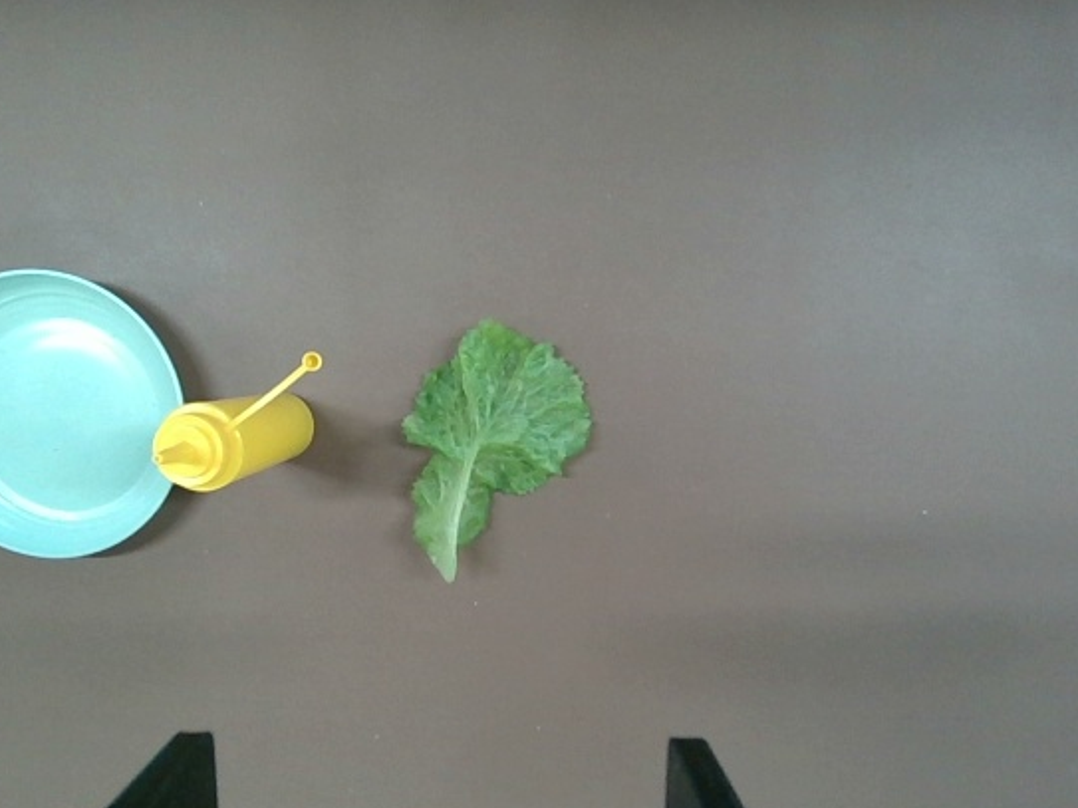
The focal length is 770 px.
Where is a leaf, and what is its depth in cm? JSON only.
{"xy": [501, 413], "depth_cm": 52.1}
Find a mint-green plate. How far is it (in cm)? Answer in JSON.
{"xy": [42, 388], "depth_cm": 53.9}
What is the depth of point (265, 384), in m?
0.541
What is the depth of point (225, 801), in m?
0.590
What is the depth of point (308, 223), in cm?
52.3
